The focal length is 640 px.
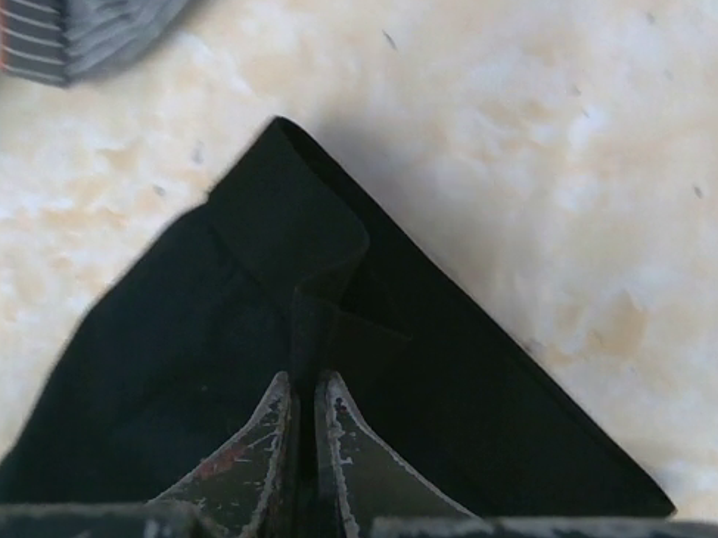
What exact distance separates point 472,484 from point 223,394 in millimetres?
101

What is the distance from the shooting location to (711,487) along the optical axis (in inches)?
7.70

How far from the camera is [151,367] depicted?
0.867ft

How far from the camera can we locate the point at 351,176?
239mm

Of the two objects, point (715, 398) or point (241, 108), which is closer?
point (715, 398)

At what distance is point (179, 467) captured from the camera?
25.6 cm

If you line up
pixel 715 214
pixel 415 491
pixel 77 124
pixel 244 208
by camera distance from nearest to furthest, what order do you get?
pixel 415 491
pixel 715 214
pixel 244 208
pixel 77 124

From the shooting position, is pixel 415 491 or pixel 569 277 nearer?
pixel 415 491

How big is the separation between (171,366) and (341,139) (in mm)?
115

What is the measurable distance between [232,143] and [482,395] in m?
0.138

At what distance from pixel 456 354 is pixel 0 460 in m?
0.249

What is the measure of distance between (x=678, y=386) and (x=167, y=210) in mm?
205

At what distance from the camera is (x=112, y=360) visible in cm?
27.3

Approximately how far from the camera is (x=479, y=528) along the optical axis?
3.3cm

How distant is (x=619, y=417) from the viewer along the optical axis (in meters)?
0.205

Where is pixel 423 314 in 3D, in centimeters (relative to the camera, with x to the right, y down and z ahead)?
(2.2, 1.6, 22.4)

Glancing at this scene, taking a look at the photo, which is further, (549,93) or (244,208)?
(244,208)

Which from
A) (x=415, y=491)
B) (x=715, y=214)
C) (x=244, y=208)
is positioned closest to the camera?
(x=415, y=491)

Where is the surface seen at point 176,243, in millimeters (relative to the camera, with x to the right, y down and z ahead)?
(-77, -10, 263)

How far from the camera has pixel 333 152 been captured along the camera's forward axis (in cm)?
24.1

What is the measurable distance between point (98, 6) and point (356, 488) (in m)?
0.251

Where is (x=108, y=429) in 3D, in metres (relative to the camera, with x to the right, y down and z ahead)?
(-0.111, 0.071, 0.272)

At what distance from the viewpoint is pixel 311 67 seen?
24.4 centimetres
